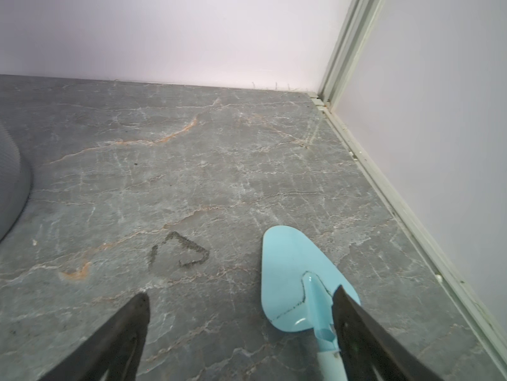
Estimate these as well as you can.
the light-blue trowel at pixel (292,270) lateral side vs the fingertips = Right
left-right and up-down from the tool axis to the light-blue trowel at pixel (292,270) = Right: 4.1 centimeters; down: 4.2 centimeters
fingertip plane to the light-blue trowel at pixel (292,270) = 5.6 centimeters
